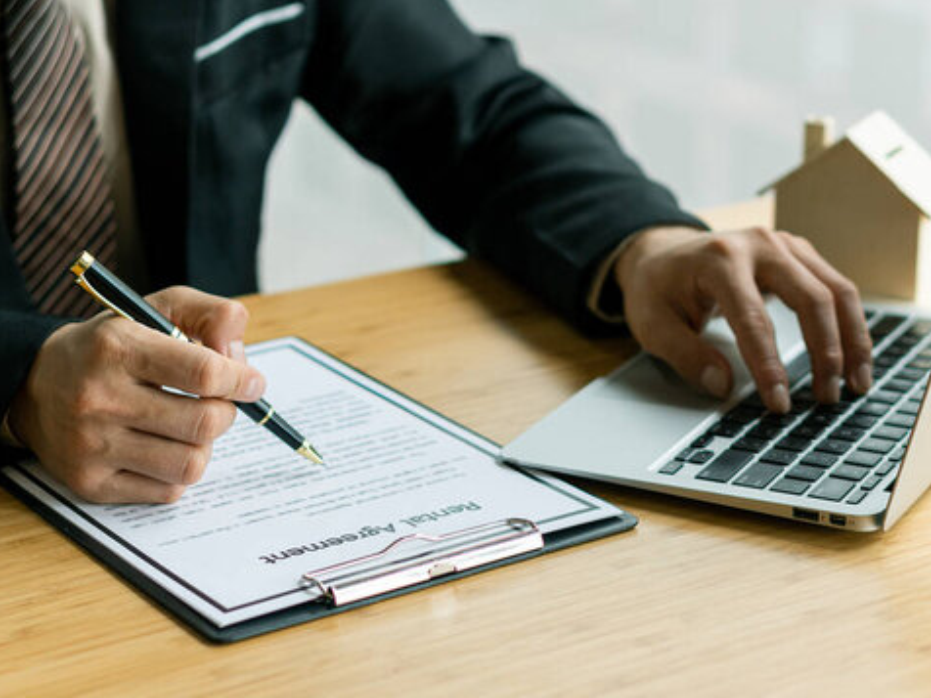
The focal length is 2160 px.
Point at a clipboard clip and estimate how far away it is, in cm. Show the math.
Position in the image: (423, 560)
Edges: (310, 587), (538, 530)
Apparent size = √((538 − 310)² + (587 − 530)²) = 235 px
Physical size ≈ 10.3 cm
Depth = focal length × physical size / apparent size = 2160 × 10.3 / 235 = 94.7 cm
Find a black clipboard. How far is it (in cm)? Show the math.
Position in the image: (339, 573)
Edges: (10, 491), (632, 526)
Apparent size = √((632 − 10)² + (526 − 491)²) = 623 px
Physical size ≈ 26.8 cm
Depth = focal length × physical size / apparent size = 2160 × 26.8 / 623 = 92.9 cm
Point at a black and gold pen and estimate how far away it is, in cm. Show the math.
Position in the image: (161, 323)
Edges: (77, 261), (321, 462)
Apparent size = √((321 − 77)² + (462 − 261)²) = 316 px
Physical size ≈ 14.8 cm
Depth = focal length × physical size / apparent size = 2160 × 14.8 / 316 = 101.2 cm
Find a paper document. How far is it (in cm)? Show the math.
Position in the image: (315, 503)
Edges: (51, 509), (615, 509)
Apparent size = 615 − 51 = 564 px
Physical size ≈ 26.2 cm
Depth = focal length × physical size / apparent size = 2160 × 26.2 / 564 = 100.3 cm
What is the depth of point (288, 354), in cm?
119.4
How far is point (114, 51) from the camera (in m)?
1.390
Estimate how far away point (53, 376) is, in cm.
101.8
